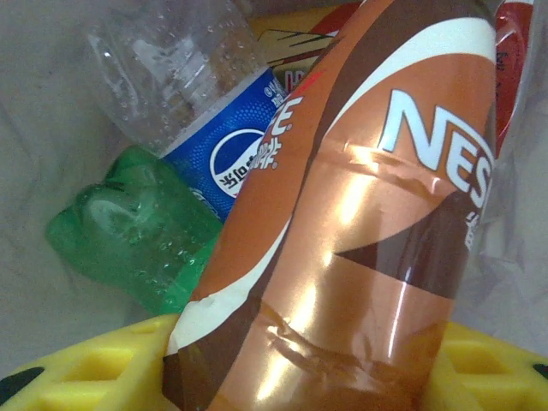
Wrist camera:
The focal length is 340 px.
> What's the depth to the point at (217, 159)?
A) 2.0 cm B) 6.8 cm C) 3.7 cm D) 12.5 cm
D)
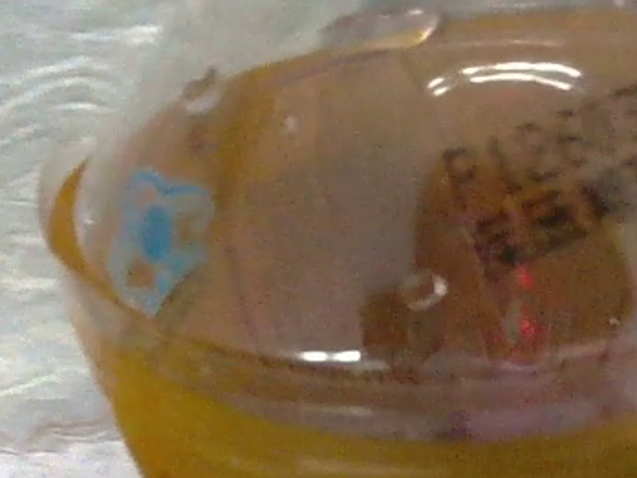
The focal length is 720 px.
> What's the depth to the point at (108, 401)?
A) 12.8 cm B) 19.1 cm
A)
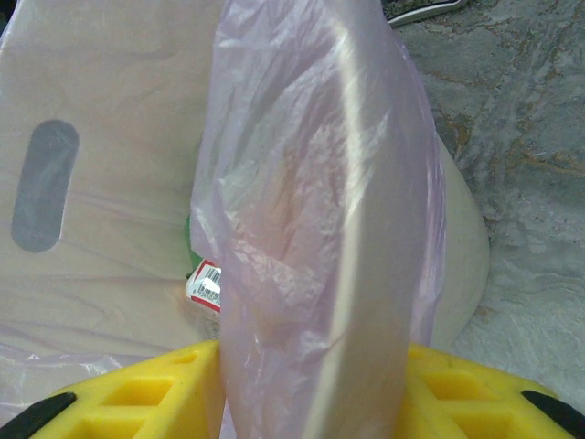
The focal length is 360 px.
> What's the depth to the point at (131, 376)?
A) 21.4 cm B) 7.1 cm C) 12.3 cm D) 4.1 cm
B)
